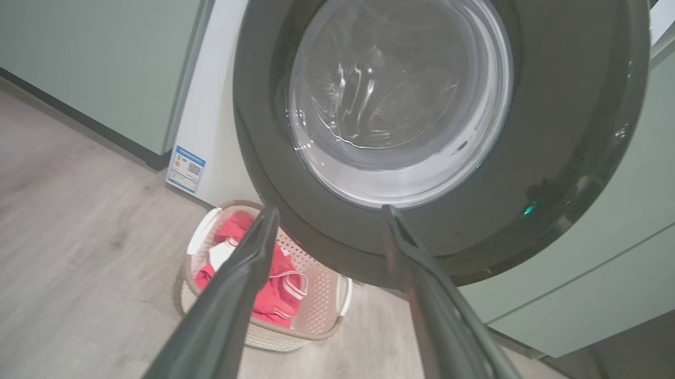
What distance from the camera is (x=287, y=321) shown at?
53.8 centimetres

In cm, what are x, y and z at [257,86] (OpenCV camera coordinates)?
(-13.3, -18.9, 42.4)

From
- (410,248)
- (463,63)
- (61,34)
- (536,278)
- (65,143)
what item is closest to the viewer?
(410,248)

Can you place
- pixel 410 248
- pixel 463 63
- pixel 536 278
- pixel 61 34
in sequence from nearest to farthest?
pixel 410 248 → pixel 463 63 → pixel 61 34 → pixel 536 278

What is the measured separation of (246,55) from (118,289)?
1.538 feet

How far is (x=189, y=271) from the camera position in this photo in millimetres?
385

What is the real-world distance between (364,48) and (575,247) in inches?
26.99

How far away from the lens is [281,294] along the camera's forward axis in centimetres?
54.1

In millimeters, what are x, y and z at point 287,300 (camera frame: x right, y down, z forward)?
(-105, 210, 536)

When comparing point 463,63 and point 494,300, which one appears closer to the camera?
point 463,63

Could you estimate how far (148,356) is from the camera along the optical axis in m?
0.409

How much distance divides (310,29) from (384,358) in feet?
2.459

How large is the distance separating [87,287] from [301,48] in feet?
1.807

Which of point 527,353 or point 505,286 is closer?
point 505,286

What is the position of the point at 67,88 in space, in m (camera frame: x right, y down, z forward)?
(-0.581, -0.241, 0.521)

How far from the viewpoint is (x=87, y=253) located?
1.516 feet

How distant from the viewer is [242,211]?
554 mm

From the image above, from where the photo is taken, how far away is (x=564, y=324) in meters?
0.820

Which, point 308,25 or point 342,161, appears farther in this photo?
point 342,161

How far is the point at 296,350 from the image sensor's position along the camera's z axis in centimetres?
55.2

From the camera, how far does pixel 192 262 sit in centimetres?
41.9

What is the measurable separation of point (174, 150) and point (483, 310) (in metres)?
0.981

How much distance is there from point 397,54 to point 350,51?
7.8 centimetres
